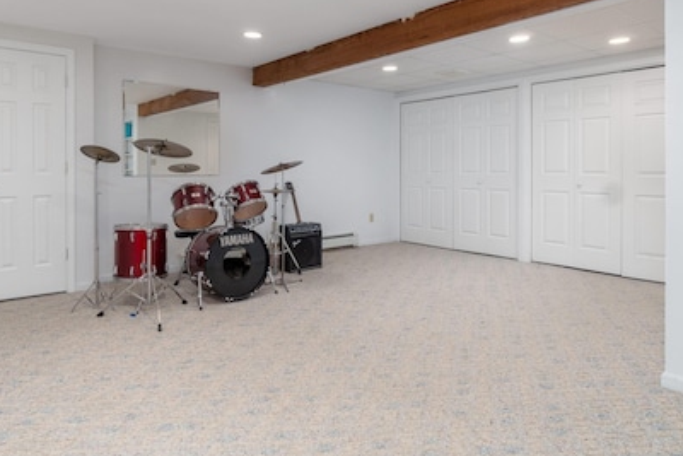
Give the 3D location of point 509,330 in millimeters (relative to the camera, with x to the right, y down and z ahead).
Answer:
(1091, 652, 3451)

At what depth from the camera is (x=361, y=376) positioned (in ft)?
8.86

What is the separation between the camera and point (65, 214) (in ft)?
13.9

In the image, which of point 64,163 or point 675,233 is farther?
point 64,163

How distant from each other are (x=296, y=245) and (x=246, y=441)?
3.27 m

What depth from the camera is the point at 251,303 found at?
408 cm

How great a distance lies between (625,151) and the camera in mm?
4962

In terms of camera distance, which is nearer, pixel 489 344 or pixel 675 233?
pixel 675 233

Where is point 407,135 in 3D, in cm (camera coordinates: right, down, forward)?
(90, -129, 695)

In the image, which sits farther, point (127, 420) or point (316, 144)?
point (316, 144)

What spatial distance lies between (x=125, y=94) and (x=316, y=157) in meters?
2.41

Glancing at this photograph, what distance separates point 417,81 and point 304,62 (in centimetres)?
189

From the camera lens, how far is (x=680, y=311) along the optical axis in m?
2.52

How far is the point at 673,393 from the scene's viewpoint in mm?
2547

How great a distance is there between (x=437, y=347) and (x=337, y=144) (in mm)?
3790

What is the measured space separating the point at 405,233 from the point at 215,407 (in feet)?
16.7

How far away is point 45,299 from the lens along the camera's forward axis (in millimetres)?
4071

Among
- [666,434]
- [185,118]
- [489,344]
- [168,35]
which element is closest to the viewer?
[666,434]

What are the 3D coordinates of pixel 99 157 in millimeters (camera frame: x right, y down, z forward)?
(-1793, -524, 3628)

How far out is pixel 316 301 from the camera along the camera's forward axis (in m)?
4.15

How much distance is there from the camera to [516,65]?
17.2 feet

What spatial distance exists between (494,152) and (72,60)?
4.53 m

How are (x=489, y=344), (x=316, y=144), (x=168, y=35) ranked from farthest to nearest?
(x=316, y=144)
(x=168, y=35)
(x=489, y=344)
